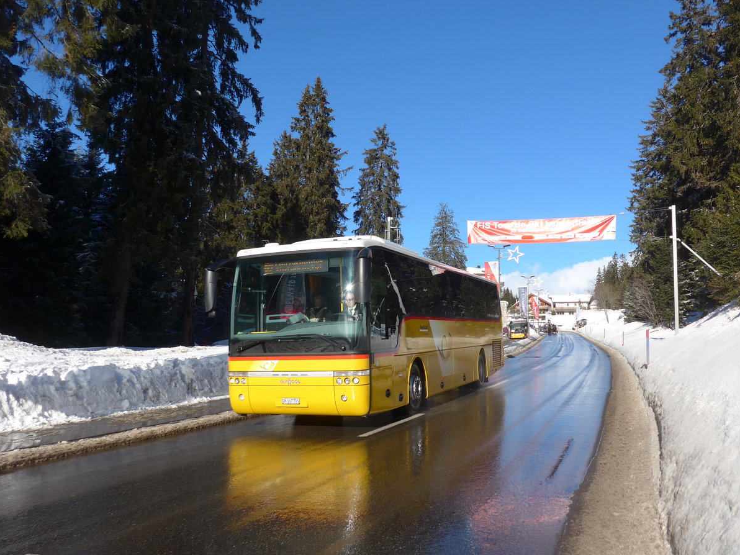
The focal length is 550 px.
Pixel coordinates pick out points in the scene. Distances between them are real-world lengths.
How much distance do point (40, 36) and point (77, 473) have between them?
50.6 ft

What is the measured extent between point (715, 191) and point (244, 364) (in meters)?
32.4

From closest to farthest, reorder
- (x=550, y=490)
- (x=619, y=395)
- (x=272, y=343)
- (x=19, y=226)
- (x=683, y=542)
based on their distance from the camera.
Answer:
(x=683, y=542), (x=550, y=490), (x=272, y=343), (x=619, y=395), (x=19, y=226)

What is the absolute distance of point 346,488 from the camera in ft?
19.8

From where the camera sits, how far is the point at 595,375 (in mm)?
19314

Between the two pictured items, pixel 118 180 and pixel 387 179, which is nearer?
pixel 118 180

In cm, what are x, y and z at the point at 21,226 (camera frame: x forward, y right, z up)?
(1752, -1117, 162)

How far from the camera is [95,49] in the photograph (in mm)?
18082

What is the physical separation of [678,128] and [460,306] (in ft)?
82.0

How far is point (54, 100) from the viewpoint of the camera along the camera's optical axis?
58.3 ft

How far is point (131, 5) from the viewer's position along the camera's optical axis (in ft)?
77.4

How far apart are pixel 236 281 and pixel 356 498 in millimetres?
5150

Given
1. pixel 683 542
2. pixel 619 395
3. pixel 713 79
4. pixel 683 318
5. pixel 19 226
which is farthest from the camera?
pixel 683 318

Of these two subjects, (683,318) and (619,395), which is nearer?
(619,395)

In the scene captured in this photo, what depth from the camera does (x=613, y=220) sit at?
89.2 feet

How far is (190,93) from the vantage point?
2421 cm

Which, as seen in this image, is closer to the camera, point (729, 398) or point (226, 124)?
point (729, 398)

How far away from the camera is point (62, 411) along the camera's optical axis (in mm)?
9895

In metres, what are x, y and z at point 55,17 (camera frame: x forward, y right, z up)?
(16.97, -9.76, 8.09)

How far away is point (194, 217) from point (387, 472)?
20.1 metres

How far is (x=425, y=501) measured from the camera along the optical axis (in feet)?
18.3

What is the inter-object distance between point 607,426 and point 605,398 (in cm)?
396

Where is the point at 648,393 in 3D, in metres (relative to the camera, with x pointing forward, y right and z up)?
(13.16, 6.72, -2.81)
